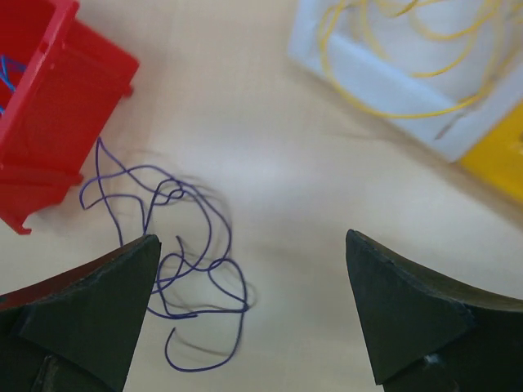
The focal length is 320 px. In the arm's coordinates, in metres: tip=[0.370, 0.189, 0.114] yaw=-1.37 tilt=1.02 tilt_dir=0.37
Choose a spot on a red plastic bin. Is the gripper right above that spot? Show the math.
Red plastic bin: at (77, 77)
Going straight down, the gripper lands at: (288, 238)
Error right in the image ≈ -0.134 m
Error up in the image ≈ 0.113 m
Image right, in the arm's axes = (cos(yaw), sin(yaw)) = (cos(-1.37), sin(-1.37)) = (0.199, -0.980)
Image up, in the arm's axes = (-sin(yaw), cos(yaw)) = (0.980, 0.199)
Move = error right × image right + error up × image up = -0.134 × (0.199, -0.980) + 0.113 × (0.980, 0.199) = (0.084, 0.154) m
New position = tip + move = (0.370, 0.189) + (0.084, 0.154) = (0.454, 0.343) m
Length of the move = √(0.084² + 0.154²) = 0.175 m
Lined up (within 0.02 m)? 0.175 ≥ 0.02, so no
